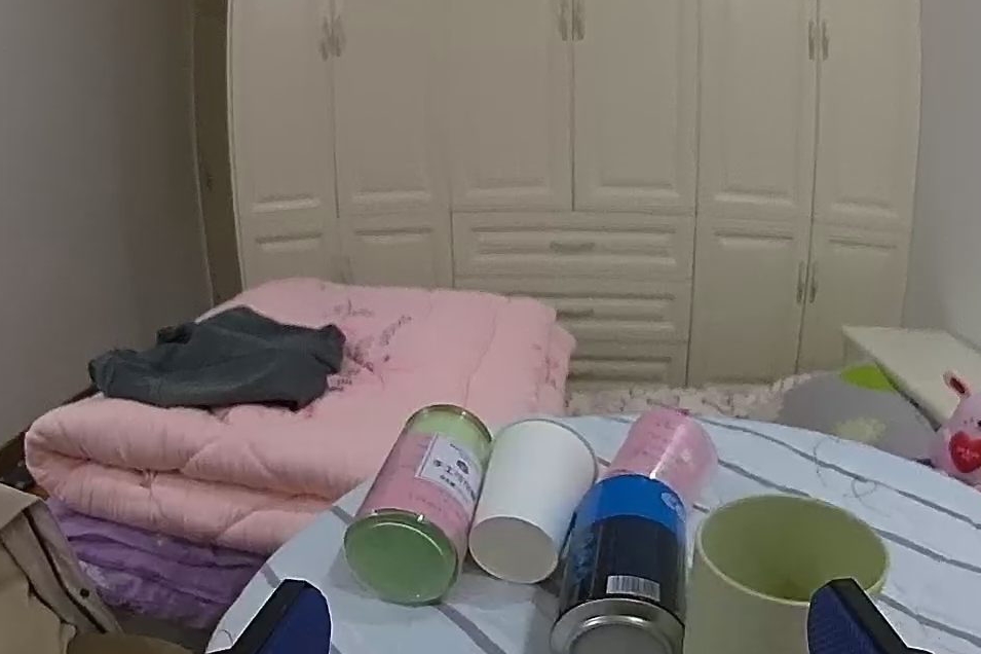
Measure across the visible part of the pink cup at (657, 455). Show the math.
Real size: about 6.0 cm
Edges: (625, 437), (705, 482)
Size in pixels = sqrt((705 - 625)^2 + (482 - 437)^2) = 92 px
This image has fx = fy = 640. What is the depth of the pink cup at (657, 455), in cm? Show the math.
Depth = focal length * real size / size in pixels = 640 * 6.0 / 92 = 41.7 cm
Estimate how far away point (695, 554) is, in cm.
22.8
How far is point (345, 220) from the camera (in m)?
2.00
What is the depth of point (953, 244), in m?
1.68
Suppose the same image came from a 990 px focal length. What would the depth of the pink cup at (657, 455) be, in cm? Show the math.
Depth = focal length * real size / size in pixels = 990 * 6.0 / 92 = 64.6 cm
